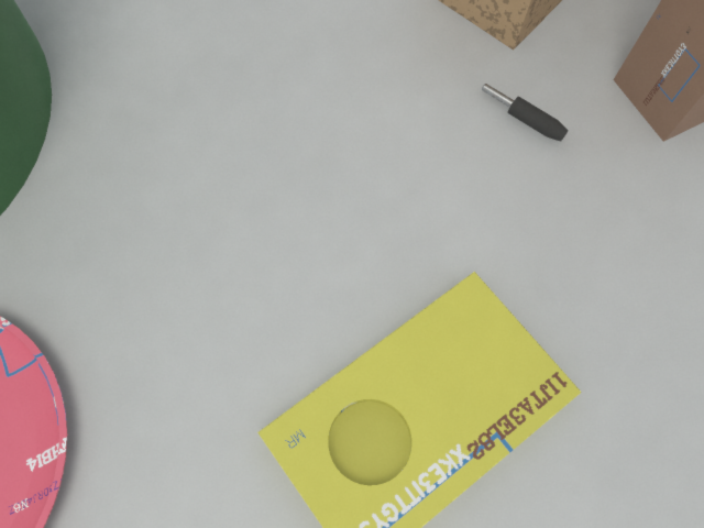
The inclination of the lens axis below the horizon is 68 degrees.
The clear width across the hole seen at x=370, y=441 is 33 mm.
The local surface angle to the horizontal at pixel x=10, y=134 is 89 degrees.
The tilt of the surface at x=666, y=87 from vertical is 0 degrees.
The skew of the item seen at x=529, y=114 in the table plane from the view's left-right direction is 38 degrees.
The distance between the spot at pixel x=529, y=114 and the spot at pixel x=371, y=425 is 169 mm.
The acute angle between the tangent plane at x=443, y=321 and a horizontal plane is 0 degrees.
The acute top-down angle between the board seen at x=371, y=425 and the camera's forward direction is 51 degrees.
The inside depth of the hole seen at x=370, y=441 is 6 mm.
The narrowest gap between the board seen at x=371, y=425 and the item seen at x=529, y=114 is 86 mm.
